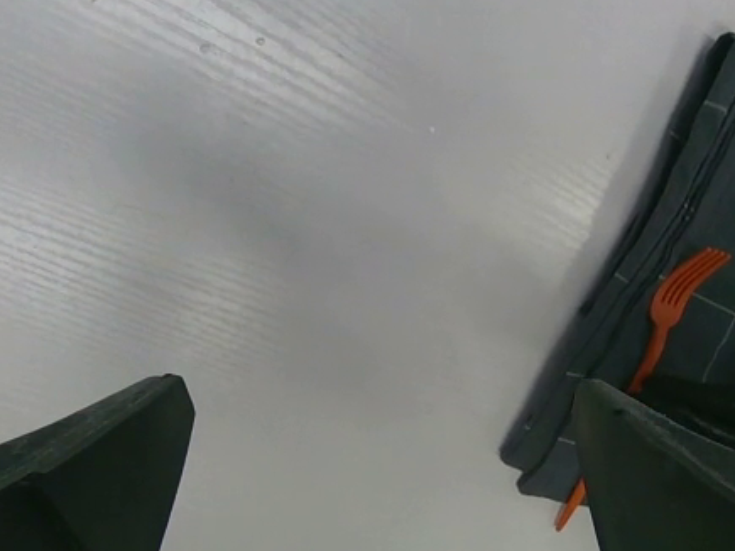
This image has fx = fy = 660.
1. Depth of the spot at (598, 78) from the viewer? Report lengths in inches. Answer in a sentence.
The distance between the lens and the spot at (598, 78) is 11.8 inches.
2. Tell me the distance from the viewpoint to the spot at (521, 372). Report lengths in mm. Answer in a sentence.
Seen from the camera, the spot at (521, 372) lies at a depth of 332 millimeters.
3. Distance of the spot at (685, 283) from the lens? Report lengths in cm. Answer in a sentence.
The estimated depth of the spot at (685, 283) from the camera is 32.8 centimeters.
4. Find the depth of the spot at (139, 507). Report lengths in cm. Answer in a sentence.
The camera is separated from the spot at (139, 507) by 12.3 centimeters.
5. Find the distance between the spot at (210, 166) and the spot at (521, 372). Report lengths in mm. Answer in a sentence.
From the spot at (210, 166) to the spot at (521, 372) it is 180 millimeters.
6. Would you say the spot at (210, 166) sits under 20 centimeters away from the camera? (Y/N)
N
